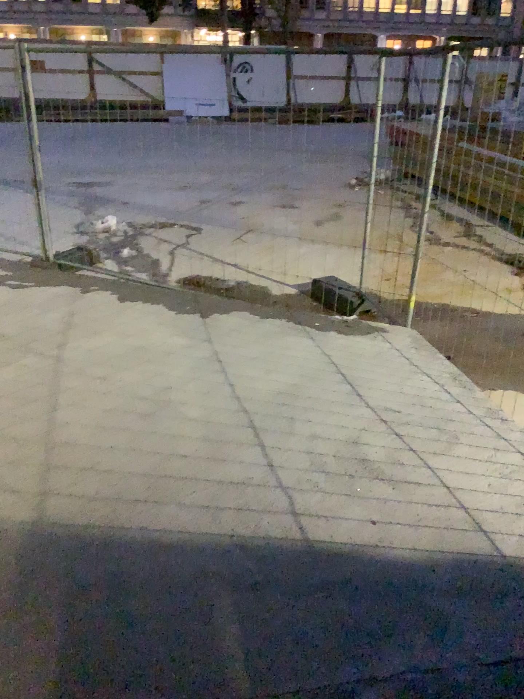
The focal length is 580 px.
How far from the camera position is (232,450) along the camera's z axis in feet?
8.38

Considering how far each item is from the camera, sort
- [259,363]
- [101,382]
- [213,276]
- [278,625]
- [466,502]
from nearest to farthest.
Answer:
[278,625], [466,502], [101,382], [259,363], [213,276]

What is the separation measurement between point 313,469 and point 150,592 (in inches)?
34.5

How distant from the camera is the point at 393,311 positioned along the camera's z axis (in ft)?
13.5

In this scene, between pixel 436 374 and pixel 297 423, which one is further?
pixel 436 374

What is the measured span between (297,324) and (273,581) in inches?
93.1

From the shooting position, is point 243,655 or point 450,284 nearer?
point 243,655

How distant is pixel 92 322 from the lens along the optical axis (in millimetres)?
4125

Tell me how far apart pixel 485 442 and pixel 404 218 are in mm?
1947

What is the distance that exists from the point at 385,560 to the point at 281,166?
2.86 metres

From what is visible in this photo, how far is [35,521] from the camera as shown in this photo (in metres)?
2.12

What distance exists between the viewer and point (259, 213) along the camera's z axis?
13.9 feet

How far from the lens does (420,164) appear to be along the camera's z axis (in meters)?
3.64

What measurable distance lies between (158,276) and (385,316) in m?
1.98

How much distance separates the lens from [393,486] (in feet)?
7.57

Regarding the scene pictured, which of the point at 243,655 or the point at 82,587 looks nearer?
the point at 243,655

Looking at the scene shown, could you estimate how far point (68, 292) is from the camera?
15.6 feet

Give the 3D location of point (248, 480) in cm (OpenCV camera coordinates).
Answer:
(-5, 56, 235)

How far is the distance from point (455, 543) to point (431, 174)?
233 cm

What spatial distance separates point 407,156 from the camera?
146 inches

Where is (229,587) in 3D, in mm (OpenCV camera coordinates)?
(-99, 770, 1817)

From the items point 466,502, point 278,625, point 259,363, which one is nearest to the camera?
point 278,625

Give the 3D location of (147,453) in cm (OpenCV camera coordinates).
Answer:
(-50, 49, 254)
